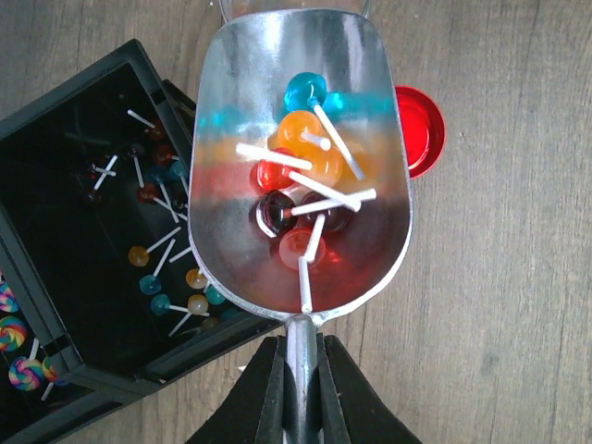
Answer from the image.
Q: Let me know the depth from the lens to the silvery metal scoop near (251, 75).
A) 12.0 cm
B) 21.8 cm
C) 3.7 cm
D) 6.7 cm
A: A)
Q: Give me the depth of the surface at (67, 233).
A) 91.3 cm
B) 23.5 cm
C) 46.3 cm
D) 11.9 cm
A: B)
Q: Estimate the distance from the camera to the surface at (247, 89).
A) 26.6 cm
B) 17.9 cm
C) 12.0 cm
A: C)
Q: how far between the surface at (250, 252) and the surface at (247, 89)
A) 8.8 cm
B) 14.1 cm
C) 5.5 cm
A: C)
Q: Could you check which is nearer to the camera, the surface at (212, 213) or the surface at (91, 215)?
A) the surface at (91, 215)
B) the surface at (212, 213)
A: B)
